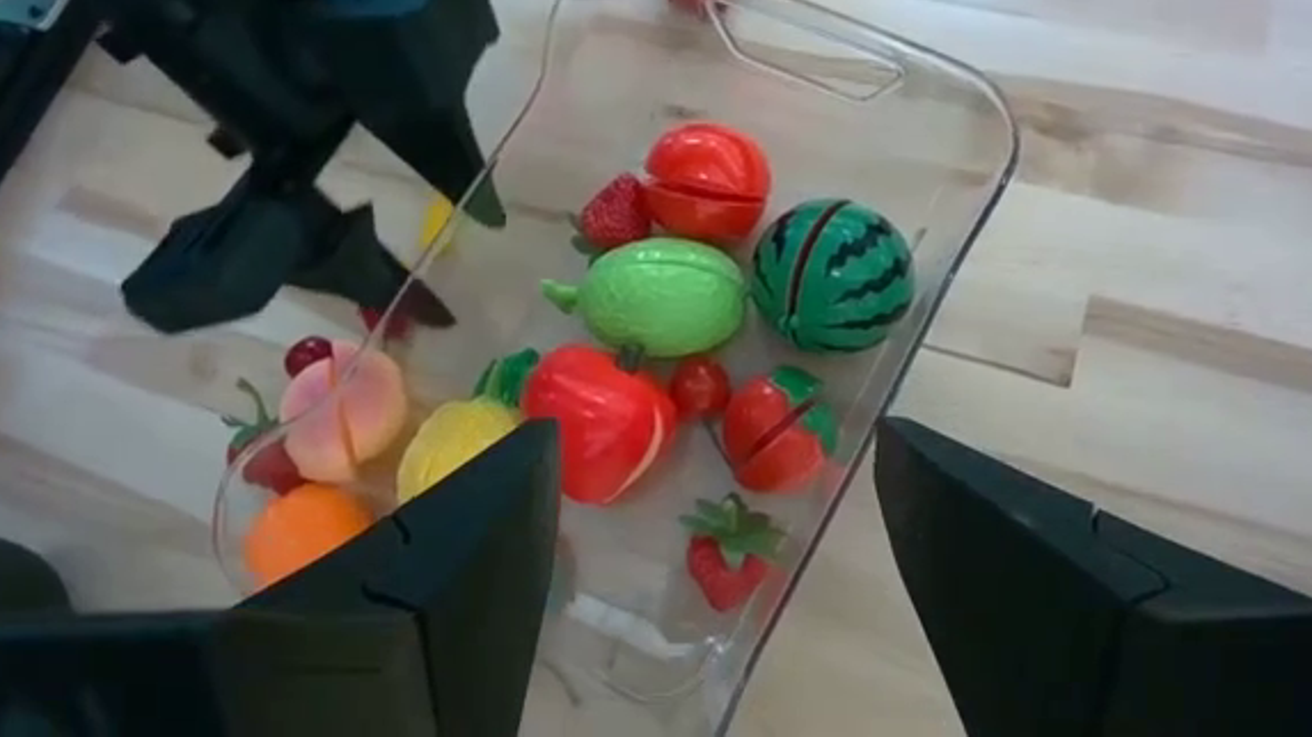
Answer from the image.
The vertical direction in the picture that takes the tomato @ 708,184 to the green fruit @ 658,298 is down.
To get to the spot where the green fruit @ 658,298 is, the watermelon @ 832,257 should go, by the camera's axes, 6.4 centimetres to the left, 1.5 centimetres down and 1.5 centimetres forward.
